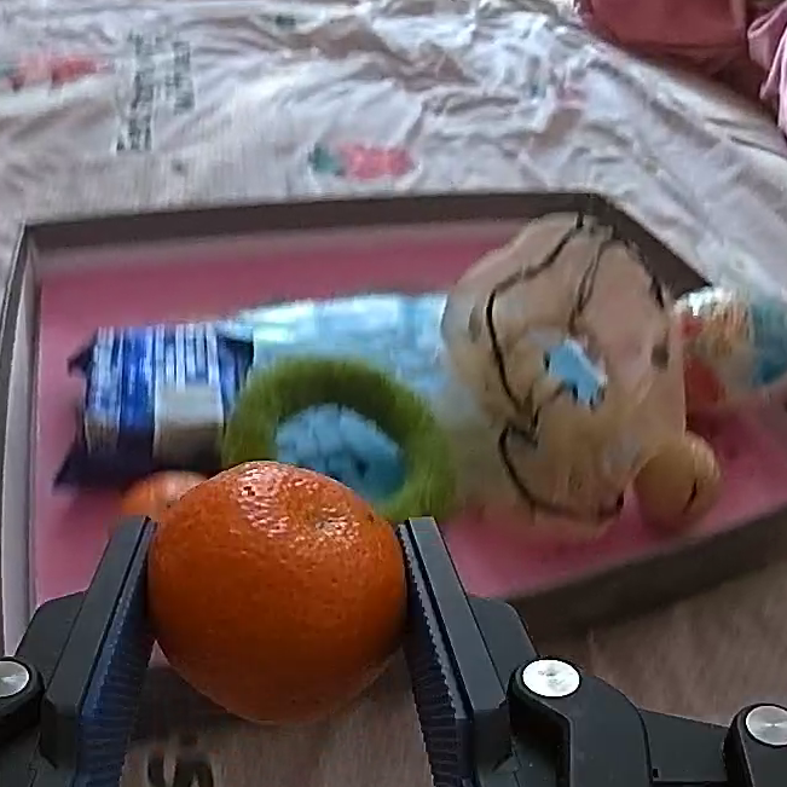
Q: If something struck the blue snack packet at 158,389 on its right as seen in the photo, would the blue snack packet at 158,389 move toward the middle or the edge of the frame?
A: the edge
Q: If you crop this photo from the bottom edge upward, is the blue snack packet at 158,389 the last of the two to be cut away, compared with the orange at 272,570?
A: yes
